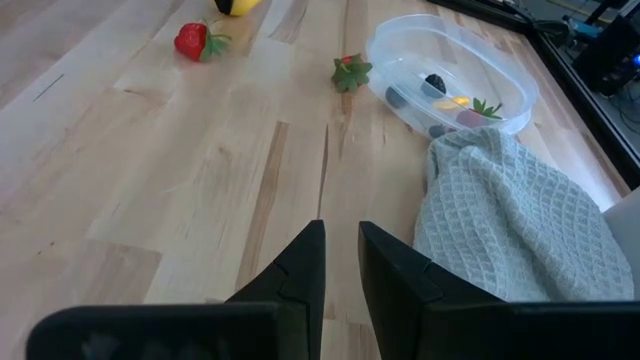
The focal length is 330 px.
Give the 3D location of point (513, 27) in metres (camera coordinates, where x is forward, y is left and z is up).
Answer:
(0.590, -0.353, 0.276)

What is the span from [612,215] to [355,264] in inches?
6.98

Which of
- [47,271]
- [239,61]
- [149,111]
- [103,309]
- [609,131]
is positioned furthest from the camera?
[609,131]

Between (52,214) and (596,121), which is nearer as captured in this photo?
(52,214)

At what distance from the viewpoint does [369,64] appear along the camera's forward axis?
12.21 inches

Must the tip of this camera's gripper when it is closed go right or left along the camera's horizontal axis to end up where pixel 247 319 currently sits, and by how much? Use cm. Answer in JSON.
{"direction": "left", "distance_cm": 1.8}

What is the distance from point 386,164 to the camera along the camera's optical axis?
0.282m

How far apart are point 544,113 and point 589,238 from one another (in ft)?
0.949

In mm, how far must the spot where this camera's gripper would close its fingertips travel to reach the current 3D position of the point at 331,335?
102

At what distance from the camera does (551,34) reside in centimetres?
58.4

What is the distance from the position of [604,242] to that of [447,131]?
13.3cm

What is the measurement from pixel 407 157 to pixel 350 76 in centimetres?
9.5

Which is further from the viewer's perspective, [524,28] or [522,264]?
[524,28]

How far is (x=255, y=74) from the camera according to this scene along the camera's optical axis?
1.012 feet

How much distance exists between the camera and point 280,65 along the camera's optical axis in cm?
32.8

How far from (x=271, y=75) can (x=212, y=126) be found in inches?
3.62

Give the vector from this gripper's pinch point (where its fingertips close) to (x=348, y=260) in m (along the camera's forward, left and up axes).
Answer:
(0.106, -0.008, -0.035)

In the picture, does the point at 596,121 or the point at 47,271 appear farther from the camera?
the point at 596,121

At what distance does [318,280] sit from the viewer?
71mm

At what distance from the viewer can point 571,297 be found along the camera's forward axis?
0.568ft

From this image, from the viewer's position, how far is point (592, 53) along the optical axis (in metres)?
2.895

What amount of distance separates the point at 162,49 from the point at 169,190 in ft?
0.513

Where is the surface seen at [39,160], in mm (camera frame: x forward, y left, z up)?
(199, 172, 11)

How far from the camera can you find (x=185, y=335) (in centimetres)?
3.6

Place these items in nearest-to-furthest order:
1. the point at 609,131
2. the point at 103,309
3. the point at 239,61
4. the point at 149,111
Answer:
the point at 103,309 < the point at 149,111 < the point at 239,61 < the point at 609,131

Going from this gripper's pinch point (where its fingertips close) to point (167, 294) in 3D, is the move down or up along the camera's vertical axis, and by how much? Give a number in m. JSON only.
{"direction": "down", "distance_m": 0.043}

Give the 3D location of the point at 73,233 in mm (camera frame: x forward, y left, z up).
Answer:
(179, 136, -30)
